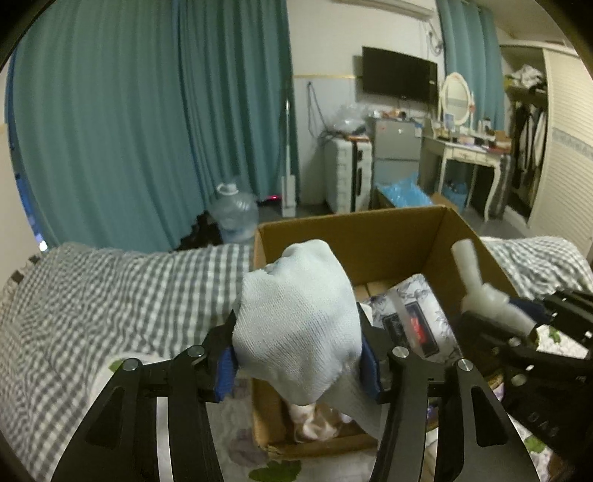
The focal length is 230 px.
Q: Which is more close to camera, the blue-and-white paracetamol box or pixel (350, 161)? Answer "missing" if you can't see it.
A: missing
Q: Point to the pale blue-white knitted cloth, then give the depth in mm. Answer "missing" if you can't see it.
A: (297, 316), 77 mm
